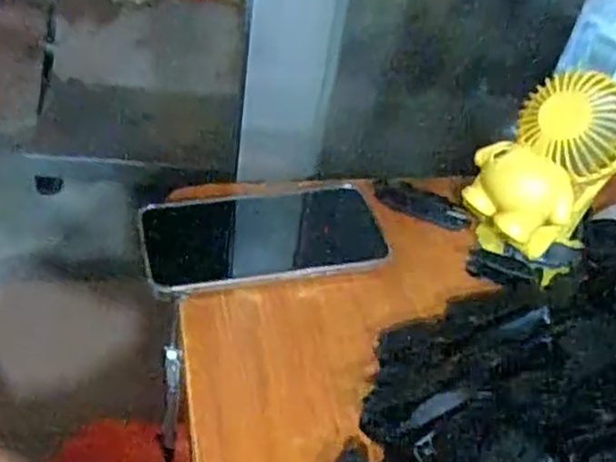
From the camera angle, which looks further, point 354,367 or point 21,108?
point 21,108

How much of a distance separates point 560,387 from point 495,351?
45mm

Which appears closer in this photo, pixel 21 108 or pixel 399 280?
pixel 399 280

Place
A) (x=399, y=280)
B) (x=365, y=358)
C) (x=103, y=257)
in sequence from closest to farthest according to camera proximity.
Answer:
(x=365, y=358) → (x=399, y=280) → (x=103, y=257)

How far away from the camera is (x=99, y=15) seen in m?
2.12

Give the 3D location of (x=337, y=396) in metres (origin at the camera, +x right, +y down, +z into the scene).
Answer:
(0.017, 0.098, 0.416)

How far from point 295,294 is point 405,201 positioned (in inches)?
5.14

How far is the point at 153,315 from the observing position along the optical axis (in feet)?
4.40

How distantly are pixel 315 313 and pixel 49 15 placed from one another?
189.0cm

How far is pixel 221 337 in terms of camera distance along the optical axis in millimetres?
446

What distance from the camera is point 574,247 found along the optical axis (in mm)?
525

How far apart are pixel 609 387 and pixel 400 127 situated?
1.886ft

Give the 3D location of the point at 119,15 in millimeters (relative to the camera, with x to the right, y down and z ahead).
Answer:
(-566, -650, 2054)

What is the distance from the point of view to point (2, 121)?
1.65 m

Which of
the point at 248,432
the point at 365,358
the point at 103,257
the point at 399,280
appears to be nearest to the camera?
the point at 248,432

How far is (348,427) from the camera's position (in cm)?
40.2

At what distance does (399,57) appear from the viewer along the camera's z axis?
0.78 m

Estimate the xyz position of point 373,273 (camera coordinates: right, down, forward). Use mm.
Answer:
(43, 29, 476)

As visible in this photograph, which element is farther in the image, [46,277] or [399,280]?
[46,277]

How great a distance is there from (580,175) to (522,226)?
0.05 m

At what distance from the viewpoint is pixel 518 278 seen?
1.604 ft

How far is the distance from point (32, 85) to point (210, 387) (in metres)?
1.50

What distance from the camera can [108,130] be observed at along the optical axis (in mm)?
1688
